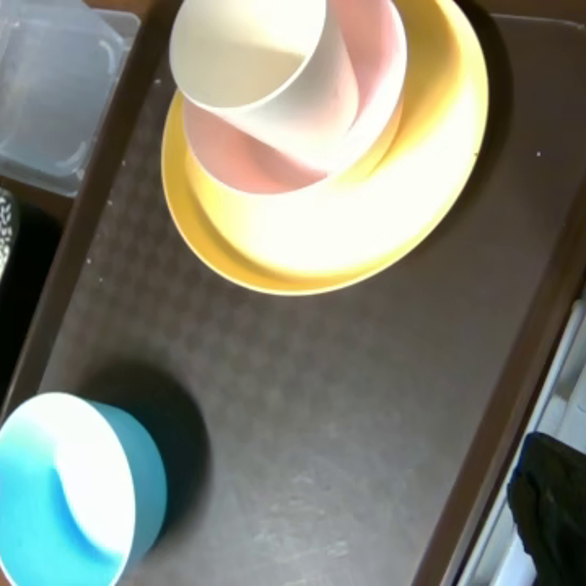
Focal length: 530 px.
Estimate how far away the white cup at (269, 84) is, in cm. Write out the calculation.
Actual size ≈ 7.9 cm
Opposite edges: (178, 84), (355, 84)
Size in pixels = 355 - 178 = 177 px
Distance from the camera = focal length · actual size / size in pixels = 530 · 7.9 / 177 = 23.7 cm
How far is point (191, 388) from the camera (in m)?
0.319
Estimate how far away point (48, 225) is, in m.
0.378
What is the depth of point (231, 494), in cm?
29.8
